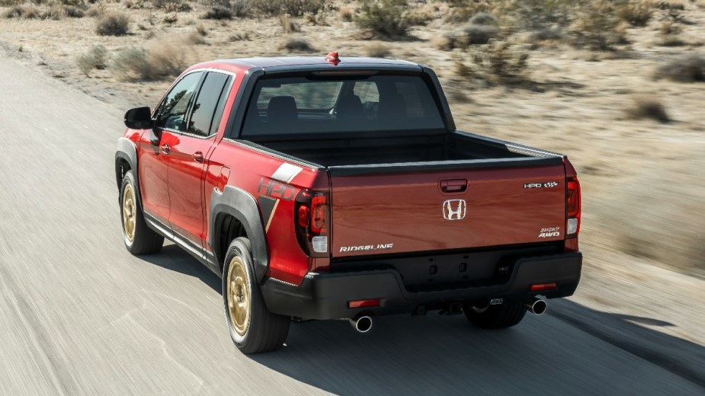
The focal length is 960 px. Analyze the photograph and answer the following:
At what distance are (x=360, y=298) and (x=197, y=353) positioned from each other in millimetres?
1269

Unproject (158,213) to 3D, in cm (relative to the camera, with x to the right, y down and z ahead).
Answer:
(-151, 12, 745)

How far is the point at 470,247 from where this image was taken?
17.4ft

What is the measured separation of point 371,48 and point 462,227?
24.6 metres

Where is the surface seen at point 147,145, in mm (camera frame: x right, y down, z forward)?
(-1634, -422, 7625)

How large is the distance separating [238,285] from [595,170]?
7124 millimetres

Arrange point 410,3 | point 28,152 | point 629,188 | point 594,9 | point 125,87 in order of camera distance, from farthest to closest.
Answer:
point 410,3
point 594,9
point 125,87
point 28,152
point 629,188

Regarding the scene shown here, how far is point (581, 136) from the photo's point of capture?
49.1 feet

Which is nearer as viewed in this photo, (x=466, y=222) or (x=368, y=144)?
(x=466, y=222)

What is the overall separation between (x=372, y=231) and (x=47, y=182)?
746 centimetres

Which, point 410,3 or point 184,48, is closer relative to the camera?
point 184,48

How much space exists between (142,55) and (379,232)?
22.3 m

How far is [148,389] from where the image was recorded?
5.14 m

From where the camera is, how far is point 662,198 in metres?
8.83

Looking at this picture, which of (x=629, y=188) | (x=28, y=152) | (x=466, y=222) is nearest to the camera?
(x=466, y=222)

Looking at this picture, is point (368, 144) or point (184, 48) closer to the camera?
point (368, 144)

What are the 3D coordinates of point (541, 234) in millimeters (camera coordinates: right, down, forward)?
(1075, 206, 5441)

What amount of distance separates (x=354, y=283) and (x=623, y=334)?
2.14 metres

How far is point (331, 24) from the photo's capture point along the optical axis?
4316 centimetres

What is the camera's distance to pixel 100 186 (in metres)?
11.3

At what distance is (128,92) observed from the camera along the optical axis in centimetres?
2238

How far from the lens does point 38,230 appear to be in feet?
29.7

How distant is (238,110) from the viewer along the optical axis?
247 inches
